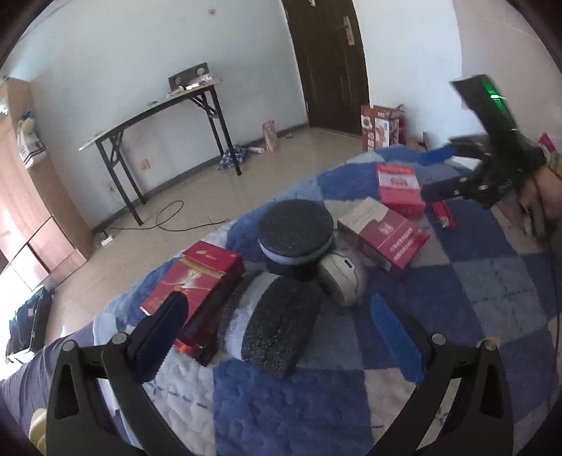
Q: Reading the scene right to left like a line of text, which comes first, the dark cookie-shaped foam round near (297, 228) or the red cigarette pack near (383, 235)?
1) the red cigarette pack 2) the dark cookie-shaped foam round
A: 1)
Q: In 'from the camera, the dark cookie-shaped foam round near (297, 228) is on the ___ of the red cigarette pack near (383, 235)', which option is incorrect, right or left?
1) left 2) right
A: 2)
